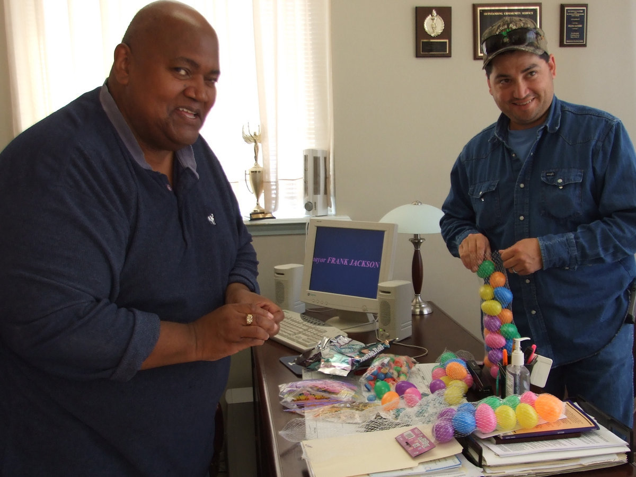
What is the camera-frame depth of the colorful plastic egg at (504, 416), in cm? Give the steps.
Opposite edges: (505, 405), (505, 431)
True size parallel to the image plane ≈ 4.9 cm
Size in the image = 431 − 405 = 26 px
Focal length ≈ 500 px
Depth = focal length × true size ÷ size in the image = 500 × 4.9 ÷ 26 = 94.2 cm
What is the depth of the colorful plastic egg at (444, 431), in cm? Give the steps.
Opposite edges: (443, 419), (443, 443)
True size parallel to the image plane ≈ 4.6 cm
Size in the image = 443 − 419 = 24 px
Depth = focal length × true size ÷ size in the image = 500 × 4.6 ÷ 24 = 95.8 cm
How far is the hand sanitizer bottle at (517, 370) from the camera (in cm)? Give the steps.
Opposite edges: (517, 338), (517, 395)
True size parallel to the image plane ≈ 12.1 cm
Size in the image = 395 − 338 = 57 px
Depth = focal length × true size ÷ size in the image = 500 × 12.1 ÷ 57 = 106.1 cm
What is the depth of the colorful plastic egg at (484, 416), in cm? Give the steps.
Opposite edges: (485, 403), (485, 433)
True size parallel to the image plane ≈ 5.6 cm
Size in the image = 433 − 403 = 30 px
Depth = focal length × true size ÷ size in the image = 500 × 5.6 ÷ 30 = 93.3 cm
